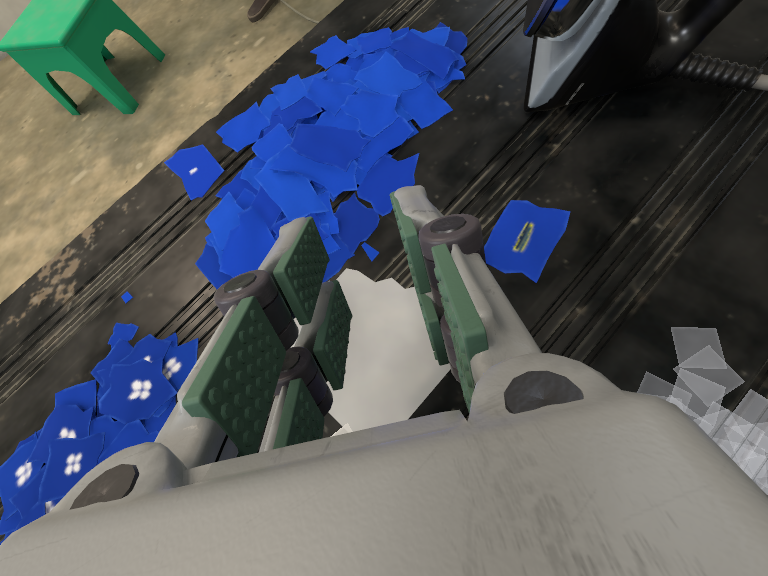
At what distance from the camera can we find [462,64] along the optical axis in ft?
0.859

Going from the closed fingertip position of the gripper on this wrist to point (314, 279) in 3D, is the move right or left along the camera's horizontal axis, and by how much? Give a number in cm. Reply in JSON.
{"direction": "left", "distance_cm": 1.9}

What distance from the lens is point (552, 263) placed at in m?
0.196

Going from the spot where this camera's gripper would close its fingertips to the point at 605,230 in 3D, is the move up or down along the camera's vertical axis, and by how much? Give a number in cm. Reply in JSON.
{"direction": "up", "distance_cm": 3.0}

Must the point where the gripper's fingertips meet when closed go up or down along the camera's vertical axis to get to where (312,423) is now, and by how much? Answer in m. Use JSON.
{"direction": "down", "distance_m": 0.043}

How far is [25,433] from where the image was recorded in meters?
0.225

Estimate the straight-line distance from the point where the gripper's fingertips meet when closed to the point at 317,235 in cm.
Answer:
2.8

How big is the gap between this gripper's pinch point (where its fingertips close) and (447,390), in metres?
0.090

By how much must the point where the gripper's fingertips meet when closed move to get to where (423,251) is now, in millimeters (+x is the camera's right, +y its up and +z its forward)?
(16, 6, -42)

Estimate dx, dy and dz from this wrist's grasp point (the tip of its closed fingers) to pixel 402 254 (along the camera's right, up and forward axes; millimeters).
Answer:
(17, 19, 89)

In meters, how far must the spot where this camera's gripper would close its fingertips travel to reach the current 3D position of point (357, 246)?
0.099

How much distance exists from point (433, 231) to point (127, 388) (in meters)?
0.232

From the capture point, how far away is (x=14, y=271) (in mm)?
1145

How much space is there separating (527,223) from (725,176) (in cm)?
11.2

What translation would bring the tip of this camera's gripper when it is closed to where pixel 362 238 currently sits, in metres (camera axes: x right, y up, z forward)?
(-0.009, 0.030, 0.097)

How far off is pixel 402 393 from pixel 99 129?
1743 mm

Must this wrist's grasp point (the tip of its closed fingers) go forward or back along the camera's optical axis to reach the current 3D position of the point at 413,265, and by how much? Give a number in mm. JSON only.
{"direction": "back", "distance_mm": 33}

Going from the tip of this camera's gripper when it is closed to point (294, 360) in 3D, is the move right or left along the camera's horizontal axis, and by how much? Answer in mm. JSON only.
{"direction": "left", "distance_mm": 22}

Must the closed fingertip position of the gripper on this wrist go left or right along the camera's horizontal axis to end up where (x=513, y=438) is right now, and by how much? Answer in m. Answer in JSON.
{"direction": "right", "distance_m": 0.018}

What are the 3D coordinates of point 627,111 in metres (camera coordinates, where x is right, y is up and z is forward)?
(0.160, 0.116, 0.222)
